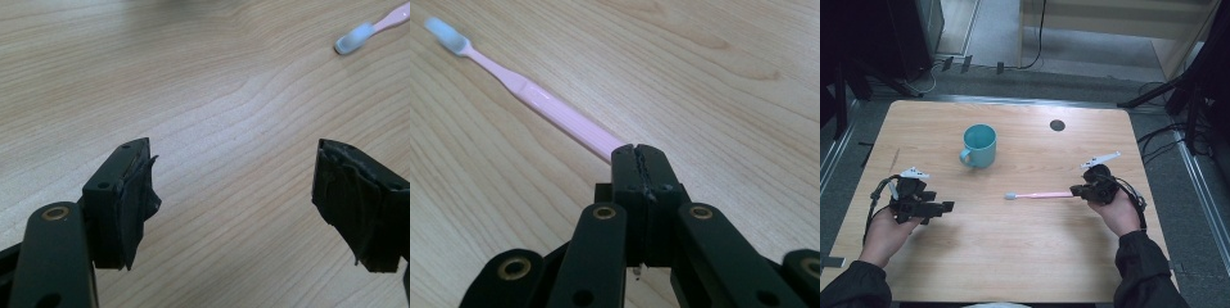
[request] how far is the pink toothbrush at <534, 96> from the spot at pixel <410, 122> in real life
Answer in inches.
[reply] 3.3
[request] Let me know the depth of the pink toothbrush at <534, 96>. Answer in inches.
[reply] 6.6
[request] At what distance from the camera does the spot at pixel <631, 16> appear? Answer in inches.
[reply] 7.0
[request] Which one is farther, camera-wise: the spot at pixel <579, 191> or the spot at pixel <410, 122>?
[reply] spot at pixel <410, 122>
[request] The spot at pixel <669, 277> and the spot at pixel <578, 103>: which one is nearer to the camera?
[reply] spot at pixel <669, 277>
[request] The spot at pixel <631, 16> from the spot at pixel <669, 277>, distance? Answer in inches.
[reply] 6.1
[request] Calculate the distance from the spot at pixel <578, 103> to the spot at pixel <803, 50>. Answer in inches.
[reply] 5.2
